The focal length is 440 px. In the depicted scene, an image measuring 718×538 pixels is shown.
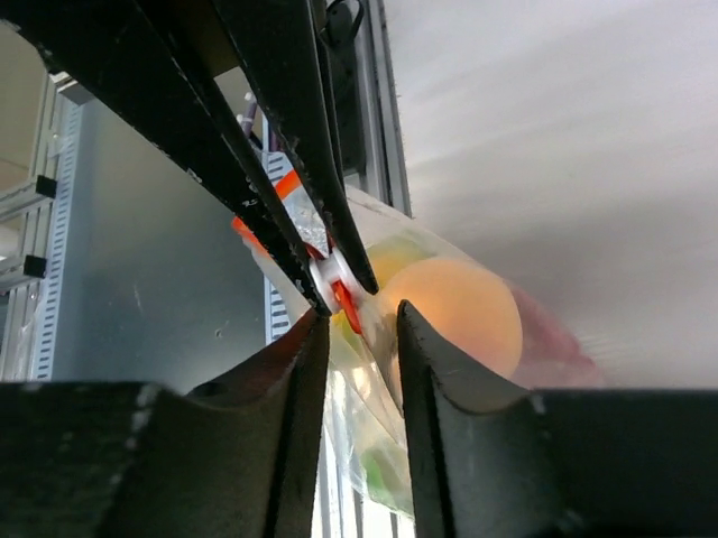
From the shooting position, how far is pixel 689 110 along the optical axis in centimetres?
30.7

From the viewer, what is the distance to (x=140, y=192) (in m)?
0.566

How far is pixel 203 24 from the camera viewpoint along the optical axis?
85 millimetres

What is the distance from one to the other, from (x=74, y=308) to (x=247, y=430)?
0.635 metres

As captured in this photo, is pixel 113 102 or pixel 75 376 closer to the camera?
pixel 113 102

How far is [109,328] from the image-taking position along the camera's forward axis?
530 mm

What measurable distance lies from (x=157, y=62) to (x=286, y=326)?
1.145ft

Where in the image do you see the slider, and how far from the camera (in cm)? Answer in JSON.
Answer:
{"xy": [334, 276], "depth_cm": 13.6}

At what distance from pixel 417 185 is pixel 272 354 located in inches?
12.50

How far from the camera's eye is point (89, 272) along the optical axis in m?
0.573

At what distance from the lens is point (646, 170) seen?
1.017 ft

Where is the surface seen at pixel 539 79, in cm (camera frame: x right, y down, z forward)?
(14.6, -16.1, 36.2)

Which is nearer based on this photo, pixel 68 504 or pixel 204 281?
pixel 68 504

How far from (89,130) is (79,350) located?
13.23 inches

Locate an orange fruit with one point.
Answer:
(460, 314)

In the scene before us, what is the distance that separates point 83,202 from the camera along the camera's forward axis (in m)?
0.616

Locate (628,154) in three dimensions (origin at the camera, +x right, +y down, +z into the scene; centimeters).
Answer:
(19.4, -8.6, 31.8)

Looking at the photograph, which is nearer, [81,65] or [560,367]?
[81,65]

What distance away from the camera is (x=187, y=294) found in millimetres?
487
